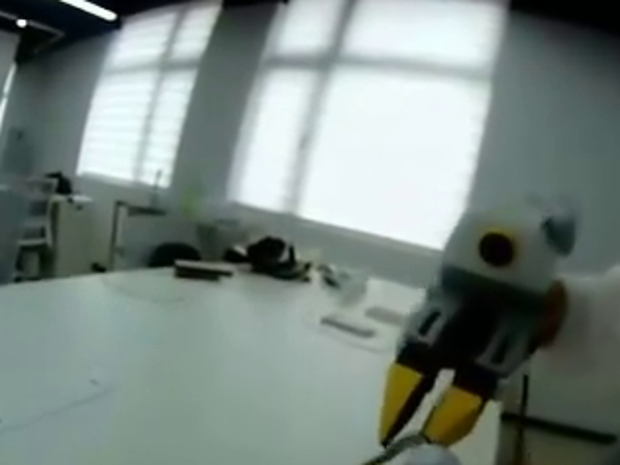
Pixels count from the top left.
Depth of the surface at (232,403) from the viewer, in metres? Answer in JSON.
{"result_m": 0.625}
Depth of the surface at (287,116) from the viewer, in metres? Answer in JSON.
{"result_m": 2.789}
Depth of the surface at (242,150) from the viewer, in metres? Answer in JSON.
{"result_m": 2.943}
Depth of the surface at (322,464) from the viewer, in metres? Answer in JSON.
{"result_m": 0.492}
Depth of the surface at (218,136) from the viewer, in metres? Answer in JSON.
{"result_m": 3.040}
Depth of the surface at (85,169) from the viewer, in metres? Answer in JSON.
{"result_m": 3.821}
